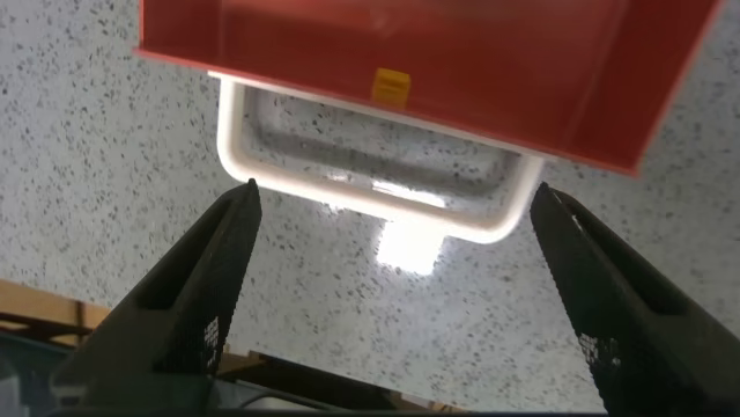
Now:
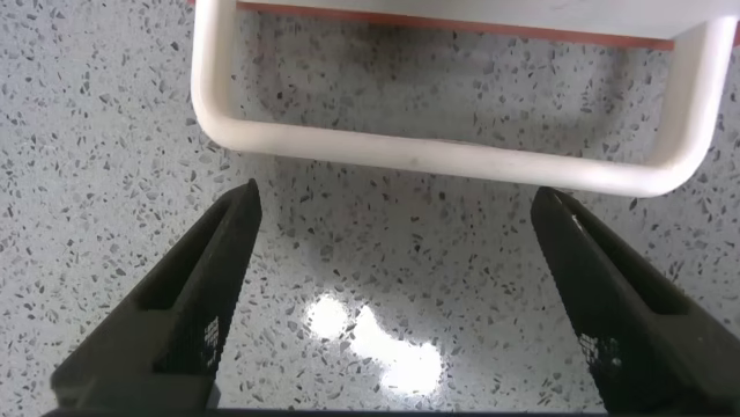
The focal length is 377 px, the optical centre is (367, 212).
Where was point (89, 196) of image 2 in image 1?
out of view
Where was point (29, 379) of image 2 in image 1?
[108, 88]
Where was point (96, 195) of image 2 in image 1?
out of view
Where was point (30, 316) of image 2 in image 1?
[104, 32]
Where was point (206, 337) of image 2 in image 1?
on the gripper
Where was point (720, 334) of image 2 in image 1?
on the gripper
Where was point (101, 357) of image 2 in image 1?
on the gripper
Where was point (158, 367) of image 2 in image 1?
on the gripper
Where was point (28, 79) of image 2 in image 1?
out of view
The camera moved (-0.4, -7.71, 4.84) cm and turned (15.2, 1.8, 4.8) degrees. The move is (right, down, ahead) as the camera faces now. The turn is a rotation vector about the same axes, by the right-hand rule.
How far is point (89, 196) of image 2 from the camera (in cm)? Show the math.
Same point in image 1: out of view, so can't triangulate
Depth by eye: about 16.1 cm
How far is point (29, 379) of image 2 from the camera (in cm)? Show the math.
Same point in image 1: (108, 88)
Lens distortion: small
With the camera's turn undone = (108, 88) rotated by (-15.2, -1.8, -4.8) degrees = (97, 212)
Shift in y = 212 - 379 = -167 px
Pixels from centre = 212 - 212 = 0 px
Depth = (focal length * move down - pixels from centre * move ahead) / shift = (377 * (-7.71) - 0 * 4.84) / (-167) = (-2906.67 - 0) / (-167) = -2906.67 / (-167) = 17.4 cm
